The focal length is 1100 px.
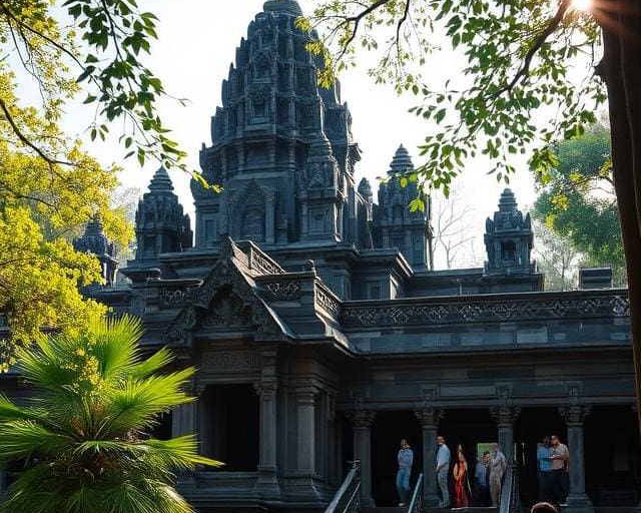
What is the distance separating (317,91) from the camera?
41.8 metres

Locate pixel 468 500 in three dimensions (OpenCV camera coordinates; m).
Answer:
(3.32, 5.48, 24.67)

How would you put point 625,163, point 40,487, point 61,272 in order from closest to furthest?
point 625,163, point 40,487, point 61,272

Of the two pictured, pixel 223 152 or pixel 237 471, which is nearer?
pixel 237 471

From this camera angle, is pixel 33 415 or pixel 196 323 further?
pixel 196 323

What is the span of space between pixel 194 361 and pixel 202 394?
824mm

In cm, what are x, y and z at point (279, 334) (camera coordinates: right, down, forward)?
(-84, 161, 2267)

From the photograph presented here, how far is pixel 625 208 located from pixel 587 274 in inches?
1020

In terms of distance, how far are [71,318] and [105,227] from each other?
1.34 m

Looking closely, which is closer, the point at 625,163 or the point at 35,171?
the point at 625,163

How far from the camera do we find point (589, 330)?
24.2 m

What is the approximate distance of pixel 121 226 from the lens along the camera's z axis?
50.0 ft

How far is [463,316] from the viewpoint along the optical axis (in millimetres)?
24905

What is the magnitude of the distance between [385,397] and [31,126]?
40.8 ft

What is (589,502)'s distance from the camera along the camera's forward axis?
2272 centimetres

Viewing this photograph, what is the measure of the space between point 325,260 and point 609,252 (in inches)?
875

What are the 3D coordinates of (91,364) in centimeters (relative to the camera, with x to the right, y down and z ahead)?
(-248, 116, 1178)

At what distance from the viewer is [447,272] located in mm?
40916

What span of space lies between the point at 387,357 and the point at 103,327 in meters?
12.9

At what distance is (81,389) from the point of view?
1185 cm

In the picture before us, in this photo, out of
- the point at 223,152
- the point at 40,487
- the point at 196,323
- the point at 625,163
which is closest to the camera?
the point at 625,163

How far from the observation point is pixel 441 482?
22748 millimetres

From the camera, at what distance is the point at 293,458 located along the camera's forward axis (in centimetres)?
2333
